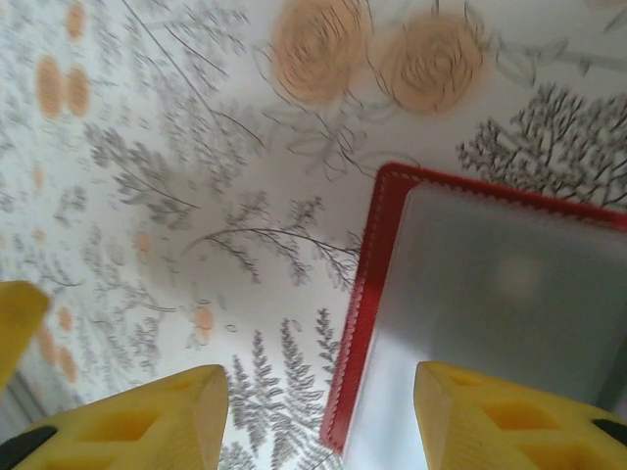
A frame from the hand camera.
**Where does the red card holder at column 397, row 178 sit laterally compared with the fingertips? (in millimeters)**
right: 23 millimetres

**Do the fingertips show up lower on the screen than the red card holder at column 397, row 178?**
yes

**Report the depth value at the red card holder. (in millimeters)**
around 115 millimetres

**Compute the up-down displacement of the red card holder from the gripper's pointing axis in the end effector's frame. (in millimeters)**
up: 38 millimetres

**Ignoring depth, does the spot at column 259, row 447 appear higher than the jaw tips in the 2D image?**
no

